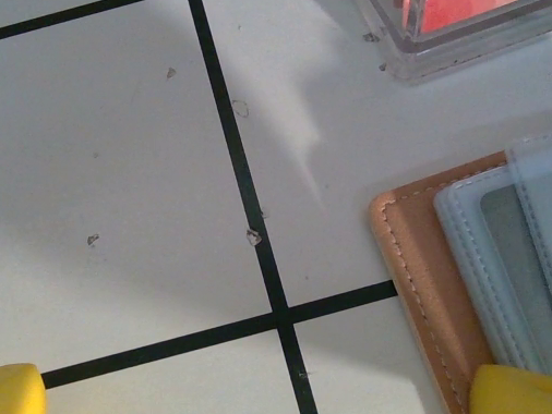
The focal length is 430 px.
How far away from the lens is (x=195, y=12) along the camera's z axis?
4.95 inches

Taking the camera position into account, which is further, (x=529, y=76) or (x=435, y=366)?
(x=529, y=76)

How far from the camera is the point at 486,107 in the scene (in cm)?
11.7

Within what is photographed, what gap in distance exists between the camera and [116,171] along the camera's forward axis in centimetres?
11.3

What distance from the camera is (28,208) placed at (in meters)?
0.110

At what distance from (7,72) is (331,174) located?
97mm

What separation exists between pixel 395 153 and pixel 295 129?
27 mm

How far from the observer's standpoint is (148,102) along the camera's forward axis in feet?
0.387

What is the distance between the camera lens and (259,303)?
10.4 cm

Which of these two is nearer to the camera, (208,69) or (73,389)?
(73,389)

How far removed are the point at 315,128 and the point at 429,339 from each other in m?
0.059

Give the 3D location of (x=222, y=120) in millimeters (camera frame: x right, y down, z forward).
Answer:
(-15, -23, 116)

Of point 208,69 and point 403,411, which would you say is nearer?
point 403,411

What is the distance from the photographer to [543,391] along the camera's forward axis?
0.257 ft

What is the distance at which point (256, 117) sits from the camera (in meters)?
0.117

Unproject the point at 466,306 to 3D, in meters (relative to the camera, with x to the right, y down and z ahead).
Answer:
(0.044, 0.023, 0.101)

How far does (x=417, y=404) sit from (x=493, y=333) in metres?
0.023

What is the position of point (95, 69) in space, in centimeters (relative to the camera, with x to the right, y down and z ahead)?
(-5.1, -3.9, 12.1)

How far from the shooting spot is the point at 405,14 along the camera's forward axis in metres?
0.110

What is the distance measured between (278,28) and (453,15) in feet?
0.148

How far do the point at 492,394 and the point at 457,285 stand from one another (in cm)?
2.5
